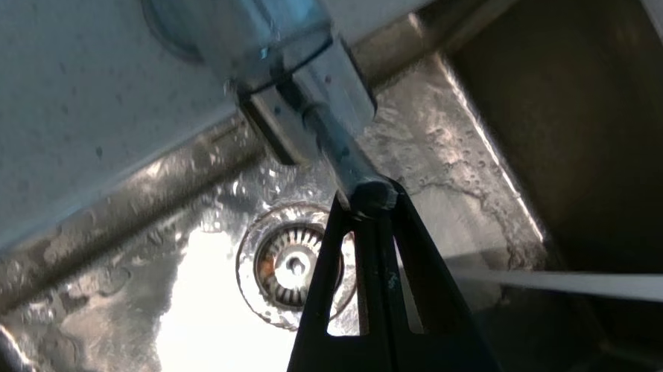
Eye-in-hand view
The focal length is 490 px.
Work out whether the spot at pixel (596, 151) or the spot at pixel (537, 351) is the more distant one. Answer in JSON. -> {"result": "spot at pixel (537, 351)"}
How far does the camera sit from the spot at pixel (252, 326) in mm? Answer in JSON. -> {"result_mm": 437}
Please tell me the depth of the spot at pixel (323, 204) as seen from the camera. (Unit: mm) Answer in JSON. -> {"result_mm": 463}
distance from camera to the spot at pixel (542, 197) in mm? Answer in JSON. -> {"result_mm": 472}
What's the z-distance of the spot at pixel (551, 263) from the camera in mm? Answer in JSON. -> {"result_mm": 499}
the depth at the spot at pixel (661, 317) in mm? Answer in JSON. -> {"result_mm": 430}
